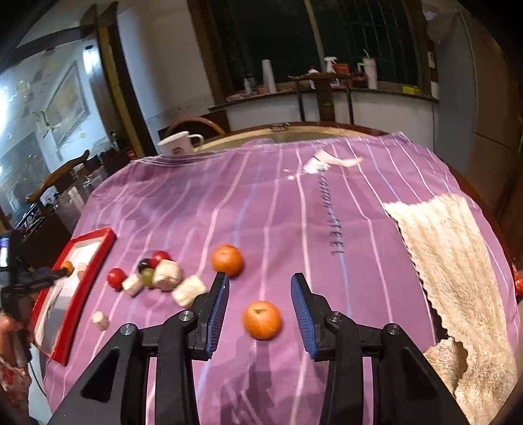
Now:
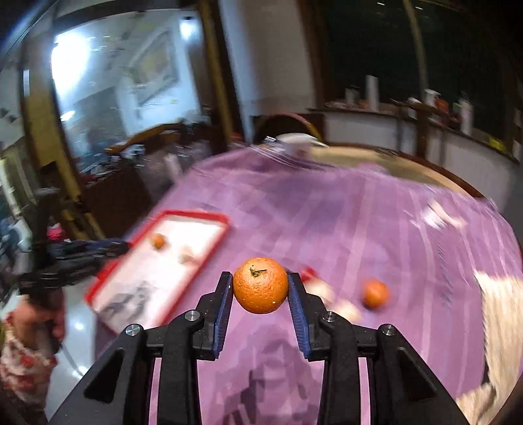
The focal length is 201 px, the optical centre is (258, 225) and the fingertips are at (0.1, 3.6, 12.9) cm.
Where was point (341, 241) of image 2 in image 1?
[197, 219]
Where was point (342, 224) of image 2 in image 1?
[203, 202]
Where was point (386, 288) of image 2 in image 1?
[244, 252]
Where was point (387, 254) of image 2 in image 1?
[250, 216]
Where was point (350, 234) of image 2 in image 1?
[210, 209]
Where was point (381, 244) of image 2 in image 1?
[245, 209]
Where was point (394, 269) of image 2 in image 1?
[257, 229]
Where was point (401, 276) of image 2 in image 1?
[264, 235]
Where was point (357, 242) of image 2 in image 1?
[215, 214]
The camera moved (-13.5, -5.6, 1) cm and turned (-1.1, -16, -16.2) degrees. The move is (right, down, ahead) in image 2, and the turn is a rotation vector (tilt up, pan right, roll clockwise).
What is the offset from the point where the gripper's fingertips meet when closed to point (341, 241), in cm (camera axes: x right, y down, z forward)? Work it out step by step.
Same point in image 1: (197, 219)
Lens distortion: too large to triangulate
Depth by eye ≈ 31.3 cm
Right of the camera ≈ 13.7 cm
Down from the camera ≈ 2.7 cm
From the fingertips = (right, down, depth) − fingertips = (13.7, 2.7, 31.3) − (0.1, 3.6, 12.9) = (13.6, -0.9, 18.4) cm
Between the fingers? no
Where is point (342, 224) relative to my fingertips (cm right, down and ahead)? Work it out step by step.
Same point in image 1: (203, 202)
Lens distortion: too large to triangulate
Depth by eye ≈ 34.4 cm
Right of the camera ≈ 15.3 cm
Down from the camera ≈ -0.3 cm
From the fingertips = (right, down, depth) − fingertips = (15.3, -0.3, 34.4) − (0.1, 3.6, 12.9) = (15.2, -3.9, 21.5) cm
Between the fingers? no
